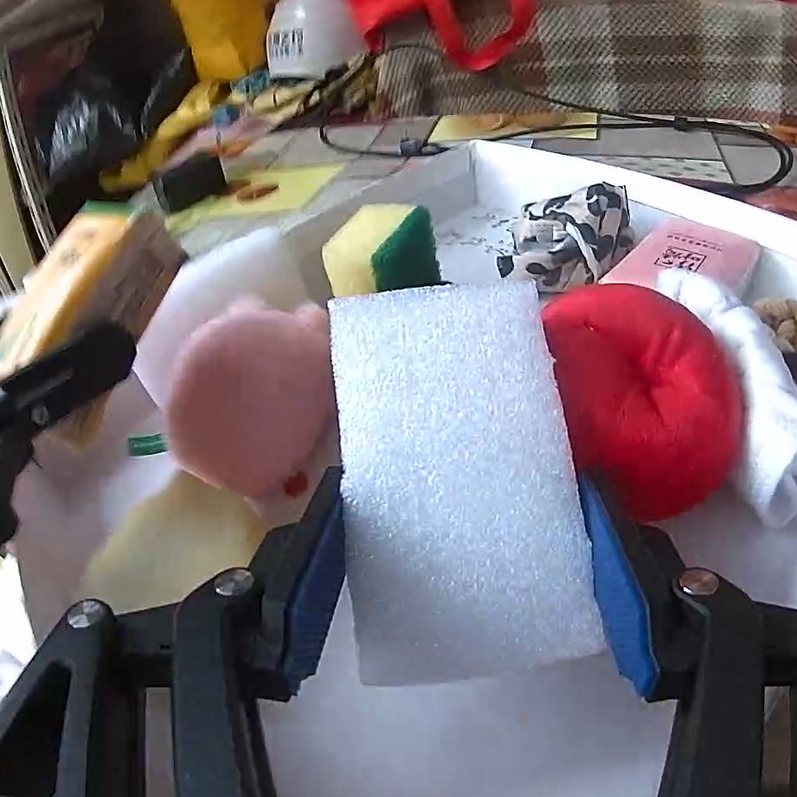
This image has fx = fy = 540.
Bucketing x into two bins where bin 0 is the right half, which does the part of the red cushion near (646,388) fall in, column 1 or column 0? column 0
From this camera angle, which side of the pink plush should you search to find the white foam block near (465,484): right or left? right
Should a planner that only sees the left half of the picture be able to grasp the pink plush? yes
If the robot grabbed at the view's centre and missed the red cushion near (646,388), on which side of the red cushion near (646,388) did that attempt land, left or right? left
